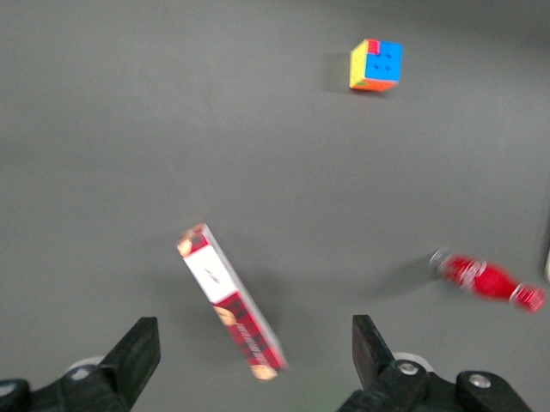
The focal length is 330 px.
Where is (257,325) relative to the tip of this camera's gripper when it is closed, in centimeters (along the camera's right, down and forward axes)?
(-1.7, 11.1, 30.9)

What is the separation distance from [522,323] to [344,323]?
0.371m

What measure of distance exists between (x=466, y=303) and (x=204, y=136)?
562 mm

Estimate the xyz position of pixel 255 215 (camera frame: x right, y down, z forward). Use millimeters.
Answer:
(-35, 9, 537)

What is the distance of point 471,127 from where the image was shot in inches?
22.92

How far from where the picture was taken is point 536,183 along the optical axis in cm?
62.0

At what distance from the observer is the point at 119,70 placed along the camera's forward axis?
0.477 metres

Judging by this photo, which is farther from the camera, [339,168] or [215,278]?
[339,168]

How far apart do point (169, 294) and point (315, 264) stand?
0.242 m

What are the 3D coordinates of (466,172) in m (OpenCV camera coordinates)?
(0.336, -0.069, 0.591)

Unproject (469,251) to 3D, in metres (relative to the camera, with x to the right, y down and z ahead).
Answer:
(0.355, 0.077, 0.612)

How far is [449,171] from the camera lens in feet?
1.921

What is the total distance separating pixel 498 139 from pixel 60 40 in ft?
2.356

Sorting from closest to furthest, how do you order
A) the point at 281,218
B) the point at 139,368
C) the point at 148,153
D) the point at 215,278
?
the point at 139,368
the point at 215,278
the point at 148,153
the point at 281,218

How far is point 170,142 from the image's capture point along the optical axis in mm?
501

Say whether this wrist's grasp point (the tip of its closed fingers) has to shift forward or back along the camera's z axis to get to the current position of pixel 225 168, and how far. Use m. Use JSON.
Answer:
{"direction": "forward", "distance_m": 0.356}

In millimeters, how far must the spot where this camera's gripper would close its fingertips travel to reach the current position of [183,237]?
381

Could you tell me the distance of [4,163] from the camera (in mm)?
467

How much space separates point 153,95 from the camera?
1.604 ft

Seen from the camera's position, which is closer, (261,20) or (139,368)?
(139,368)

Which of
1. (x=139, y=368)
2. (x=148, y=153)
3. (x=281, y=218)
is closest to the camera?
(x=139, y=368)

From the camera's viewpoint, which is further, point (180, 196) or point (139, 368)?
point (180, 196)

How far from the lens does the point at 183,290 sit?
53.1cm

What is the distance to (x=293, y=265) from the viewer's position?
55.7cm

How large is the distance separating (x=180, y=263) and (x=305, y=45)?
15.47 inches

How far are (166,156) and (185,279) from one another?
0.637 feet

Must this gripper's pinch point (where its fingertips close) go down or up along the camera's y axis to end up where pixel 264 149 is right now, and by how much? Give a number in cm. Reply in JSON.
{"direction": "up", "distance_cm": 14.8}
